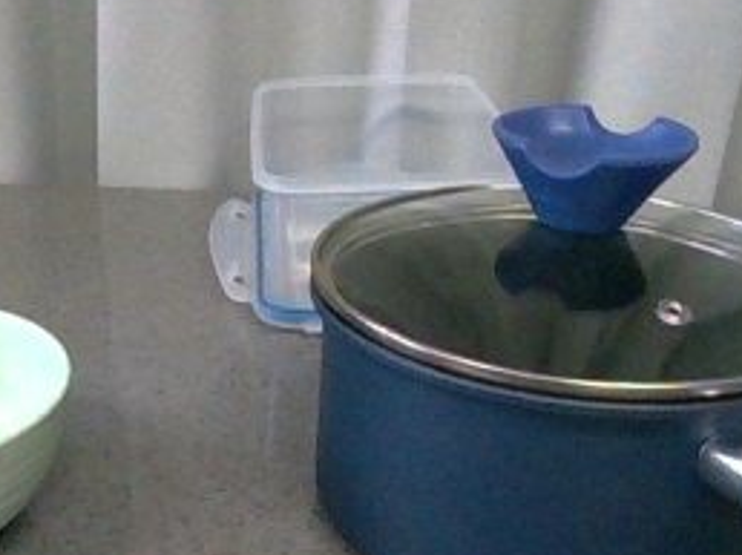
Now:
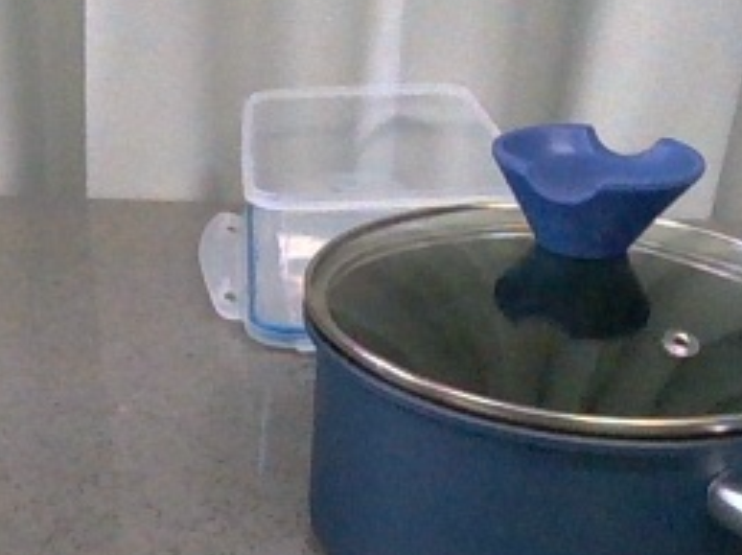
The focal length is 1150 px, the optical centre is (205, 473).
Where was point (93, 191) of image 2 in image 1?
[105, 179]
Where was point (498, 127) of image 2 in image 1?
[500, 111]
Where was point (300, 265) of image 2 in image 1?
[307, 246]
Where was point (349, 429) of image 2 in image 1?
[353, 397]
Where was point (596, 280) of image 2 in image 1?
[593, 254]
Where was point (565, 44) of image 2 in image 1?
[569, 36]
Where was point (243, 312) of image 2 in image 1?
[251, 294]
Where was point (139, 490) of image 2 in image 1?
[150, 463]
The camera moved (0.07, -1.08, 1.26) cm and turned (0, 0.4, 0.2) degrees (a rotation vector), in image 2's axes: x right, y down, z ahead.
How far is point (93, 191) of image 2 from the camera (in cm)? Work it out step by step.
Same point in image 1: (105, 179)
Lens distortion: small
With the camera's turn undone = (105, 179) rotated by (0, -0.4, -0.2) degrees = (96, 179)
Parallax in y = 179 - 191 = -12 px
Pixels from centre = 179 - 473 = -294 px
Depth = (focal length · move down - pixels from centre · move ahead) / parallax = (1150 · (-1.08) - (-294) · 1.26) / (-12) = (-1242 - (-370.44)) / (-12) = -871.56 / (-12) = 72.6 cm
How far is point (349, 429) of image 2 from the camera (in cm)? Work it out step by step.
Same point in image 1: (353, 397)
Lens distortion: small
With the camera's turn undone = (353, 397) rotated by (0, -0.4, -0.2) degrees = (345, 397)
Parallax in y = 397 - 429 = -32 px
Pixels from centre = 397 - 473 = -76 px
Depth = (focal length · move down - pixels from centre · move ahead) / parallax = (1150 · (-1.08) - (-76) · 1.26) / (-32) = (-1242 - (-95.76)) / (-32) = -1146.24 / (-32) = 35.8 cm
